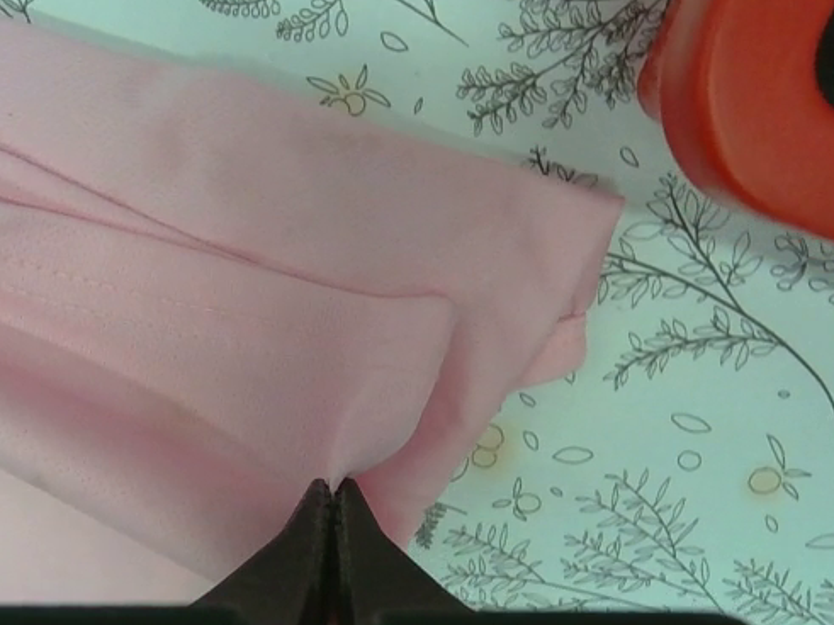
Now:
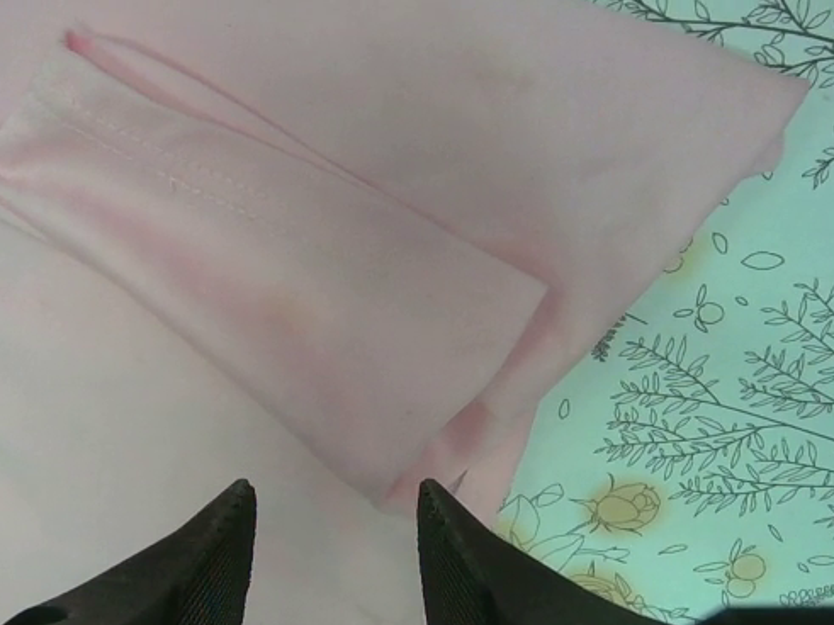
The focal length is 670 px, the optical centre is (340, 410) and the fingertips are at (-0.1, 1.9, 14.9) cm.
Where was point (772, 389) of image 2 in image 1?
[593, 568]
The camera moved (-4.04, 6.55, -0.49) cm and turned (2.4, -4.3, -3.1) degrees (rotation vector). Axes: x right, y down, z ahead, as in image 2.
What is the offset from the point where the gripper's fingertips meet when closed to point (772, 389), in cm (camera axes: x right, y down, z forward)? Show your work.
Same point in image 1: (593, 568)
Lens distortion: small
With the camera's turn undone = (593, 568) rotated by (-2.4, 4.3, 3.1) degrees = (645, 619)
Shift in y = 619 − 389 = 230 px
Pixels from centre = 619 − 410 = 209 px
Depth = (focal length × move down − pixels from centre × move ahead) ÷ shift = (670 × 6.55 − 209 × (-0.49)) ÷ 230 = (4388.5 − (-102.41)) ÷ 230 = 4490.91 ÷ 230 = 19.5 cm
Right of the camera = (x − centre x) × depth ÷ focal length = (772 − 340) × 19.5 ÷ 670 = 12.6 cm
Down from the camera = (y − centre y) × depth ÷ focal length = (389 − 410) × 19.5 ÷ 670 = -0.6 cm
Offset = (right, down, depth) − fingertips = (12.6, -0.6, 19.5) − (-0.1, 1.9, 14.9) = (12.7, -2.5, 4.6) cm
Is that point where the fingertips would close? no
